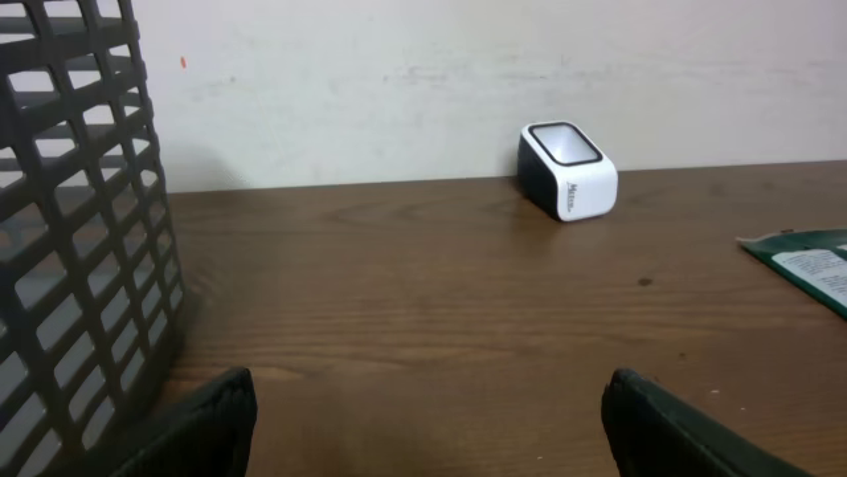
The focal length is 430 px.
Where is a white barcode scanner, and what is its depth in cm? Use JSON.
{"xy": [569, 168], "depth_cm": 49.5}
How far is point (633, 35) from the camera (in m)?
0.571
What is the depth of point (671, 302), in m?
0.389
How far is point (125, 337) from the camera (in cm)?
24.7
